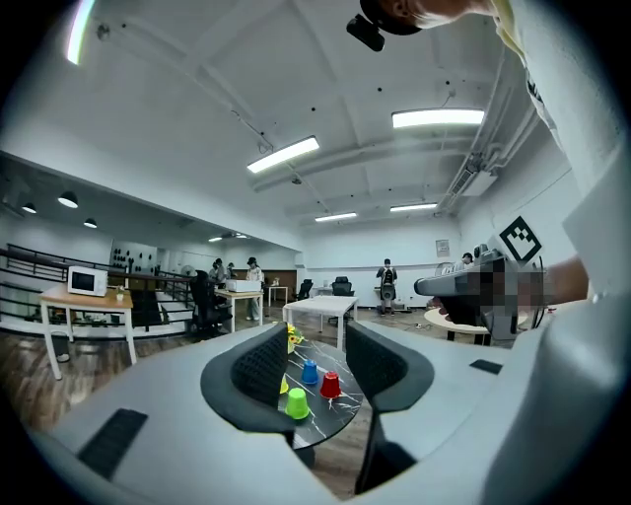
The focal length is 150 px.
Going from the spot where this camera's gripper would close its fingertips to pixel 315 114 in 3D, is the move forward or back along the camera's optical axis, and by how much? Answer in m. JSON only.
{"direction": "forward", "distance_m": 1.991}

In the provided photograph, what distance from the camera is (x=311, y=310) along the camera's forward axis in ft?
6.407

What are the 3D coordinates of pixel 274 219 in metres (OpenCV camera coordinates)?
(-1.393, -1.045, 4.861)

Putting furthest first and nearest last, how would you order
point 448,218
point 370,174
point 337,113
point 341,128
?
point 448,218 → point 370,174 → point 341,128 → point 337,113

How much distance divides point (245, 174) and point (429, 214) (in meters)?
6.216

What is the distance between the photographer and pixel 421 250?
4657 millimetres

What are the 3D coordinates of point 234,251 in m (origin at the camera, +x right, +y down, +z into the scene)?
(-3.570, 0.025, 6.036)

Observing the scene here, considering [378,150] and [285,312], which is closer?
[285,312]

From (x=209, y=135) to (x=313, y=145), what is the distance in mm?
2234

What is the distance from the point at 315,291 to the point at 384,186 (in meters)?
4.393

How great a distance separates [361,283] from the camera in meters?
5.339

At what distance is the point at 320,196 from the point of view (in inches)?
164.48

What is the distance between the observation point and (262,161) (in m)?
2.127

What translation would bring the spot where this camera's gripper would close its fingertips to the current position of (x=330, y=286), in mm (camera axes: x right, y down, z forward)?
(559, 1335, 5506)

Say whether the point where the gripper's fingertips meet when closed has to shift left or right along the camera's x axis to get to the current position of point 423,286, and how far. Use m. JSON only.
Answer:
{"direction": "right", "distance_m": 0.141}

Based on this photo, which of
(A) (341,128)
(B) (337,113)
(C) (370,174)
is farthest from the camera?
(C) (370,174)

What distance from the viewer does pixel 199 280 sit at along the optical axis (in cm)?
196.0

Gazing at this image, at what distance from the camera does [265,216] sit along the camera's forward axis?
4.489 meters

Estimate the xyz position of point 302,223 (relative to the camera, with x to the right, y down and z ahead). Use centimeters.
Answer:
(-58.5, -114.9, 623.6)

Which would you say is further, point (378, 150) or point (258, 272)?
point (258, 272)

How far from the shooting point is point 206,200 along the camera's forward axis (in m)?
2.700

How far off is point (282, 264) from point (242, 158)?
453.2cm

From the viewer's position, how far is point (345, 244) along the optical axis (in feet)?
18.853

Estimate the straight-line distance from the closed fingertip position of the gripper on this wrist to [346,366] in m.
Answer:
0.760

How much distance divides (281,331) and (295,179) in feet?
10.094

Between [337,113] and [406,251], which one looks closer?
[337,113]

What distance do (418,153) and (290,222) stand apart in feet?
15.117
